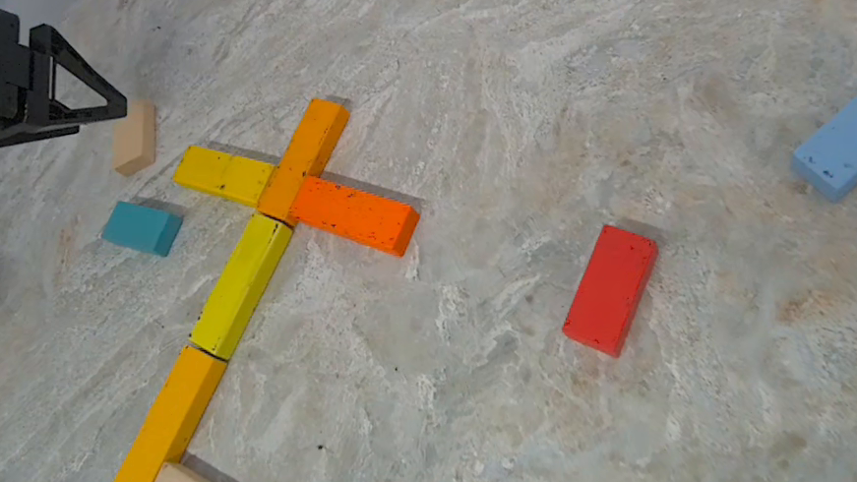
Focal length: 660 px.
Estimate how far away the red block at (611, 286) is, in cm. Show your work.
Real size ~ 6.0 cm
Edge pixels: (590, 345), (631, 233)
Apparent size = sqrt((631 - 590)**2 + (345 - 233)**2) = 119 px
Distance from the camera = focal length * real size / apparent size = 660 * 6.0 / 119 = 33.3 cm
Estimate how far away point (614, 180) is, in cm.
38.9
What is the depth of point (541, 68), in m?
0.440
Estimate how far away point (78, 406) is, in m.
0.460
